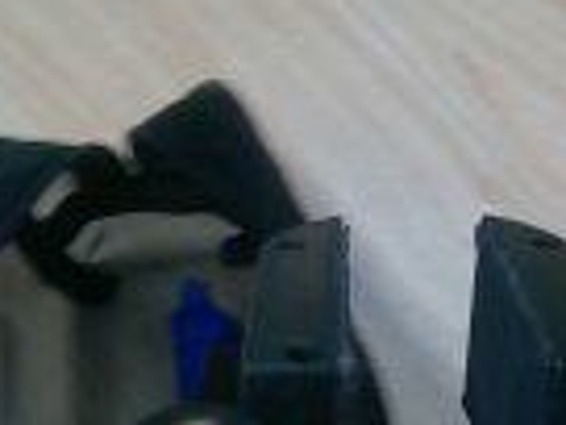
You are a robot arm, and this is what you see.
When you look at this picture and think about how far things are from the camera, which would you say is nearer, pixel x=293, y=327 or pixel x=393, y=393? That's pixel x=293, y=327.
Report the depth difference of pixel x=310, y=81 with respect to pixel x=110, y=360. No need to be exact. Something like 5 cm.
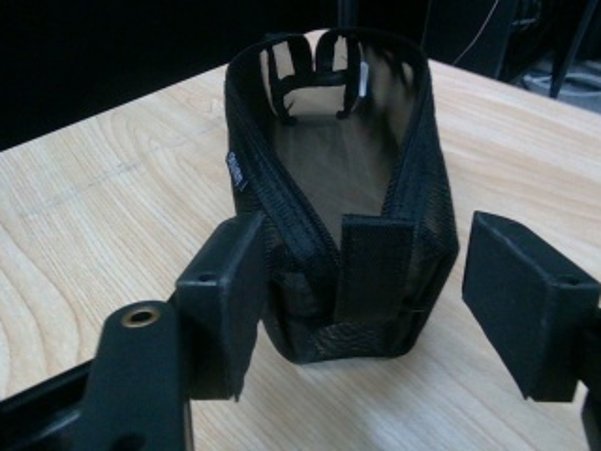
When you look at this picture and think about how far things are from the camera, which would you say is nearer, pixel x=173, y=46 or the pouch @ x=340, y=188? That's the pouch @ x=340, y=188.
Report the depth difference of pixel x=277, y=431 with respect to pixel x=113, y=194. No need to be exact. Something like -10 cm.
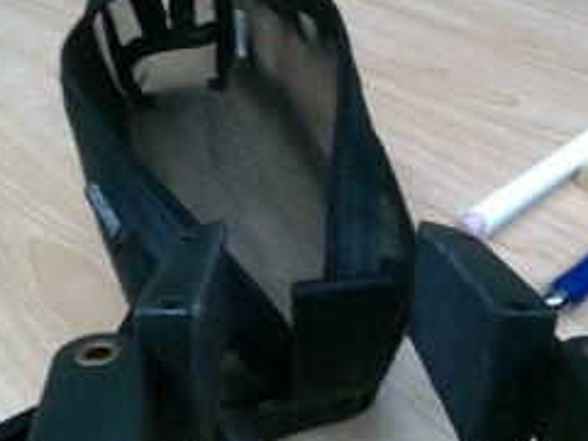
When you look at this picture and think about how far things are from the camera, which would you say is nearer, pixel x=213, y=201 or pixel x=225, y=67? That's pixel x=213, y=201.
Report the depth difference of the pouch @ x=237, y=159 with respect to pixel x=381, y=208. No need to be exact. Something like 12 cm.
